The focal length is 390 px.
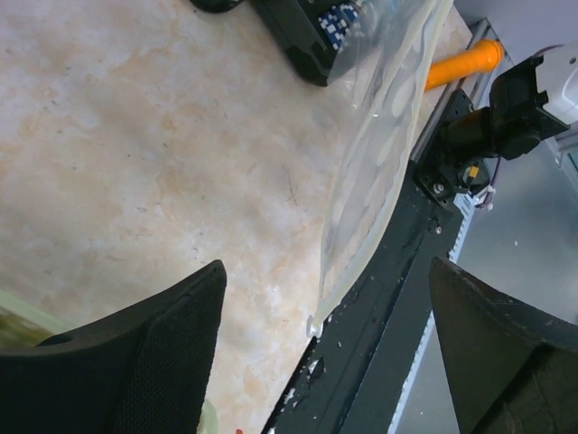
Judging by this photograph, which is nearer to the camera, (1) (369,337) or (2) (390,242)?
(1) (369,337)

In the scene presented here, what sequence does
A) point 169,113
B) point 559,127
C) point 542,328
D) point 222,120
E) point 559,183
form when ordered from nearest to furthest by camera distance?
point 542,328
point 169,113
point 222,120
point 559,127
point 559,183

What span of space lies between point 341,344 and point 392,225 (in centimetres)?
14.4

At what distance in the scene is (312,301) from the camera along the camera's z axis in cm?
35.6

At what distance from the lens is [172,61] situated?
326 millimetres

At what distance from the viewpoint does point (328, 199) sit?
388 mm

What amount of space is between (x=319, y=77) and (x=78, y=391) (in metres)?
0.358

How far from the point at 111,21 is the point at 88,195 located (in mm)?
136

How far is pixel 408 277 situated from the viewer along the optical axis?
421mm

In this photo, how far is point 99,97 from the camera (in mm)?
291

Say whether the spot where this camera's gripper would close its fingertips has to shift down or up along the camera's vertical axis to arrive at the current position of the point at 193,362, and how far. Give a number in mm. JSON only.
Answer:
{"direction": "down", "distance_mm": 22}

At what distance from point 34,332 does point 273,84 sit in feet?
0.894

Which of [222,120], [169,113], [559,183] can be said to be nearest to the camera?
[169,113]

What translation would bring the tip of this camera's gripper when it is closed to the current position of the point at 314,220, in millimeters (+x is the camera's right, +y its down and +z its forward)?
(10, -16, 225)

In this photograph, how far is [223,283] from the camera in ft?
0.488

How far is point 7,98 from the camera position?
0.262 metres

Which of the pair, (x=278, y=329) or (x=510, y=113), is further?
(x=510, y=113)

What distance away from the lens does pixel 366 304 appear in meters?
0.385

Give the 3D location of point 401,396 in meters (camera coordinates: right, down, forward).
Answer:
(0.114, 0.181, 0.382)

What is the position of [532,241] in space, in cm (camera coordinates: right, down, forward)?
(39.6, 4.1, 59.5)

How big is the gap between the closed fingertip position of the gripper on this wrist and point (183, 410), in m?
0.068

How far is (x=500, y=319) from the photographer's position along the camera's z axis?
8.3 centimetres

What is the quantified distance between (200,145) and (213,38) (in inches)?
4.01

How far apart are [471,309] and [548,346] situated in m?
0.035

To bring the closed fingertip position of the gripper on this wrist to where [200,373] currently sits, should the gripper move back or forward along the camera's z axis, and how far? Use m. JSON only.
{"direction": "back", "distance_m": 0.028}

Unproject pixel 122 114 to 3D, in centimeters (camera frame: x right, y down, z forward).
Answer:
(-12.1, -7.5, 29.8)

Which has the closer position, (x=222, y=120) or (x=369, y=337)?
(x=222, y=120)
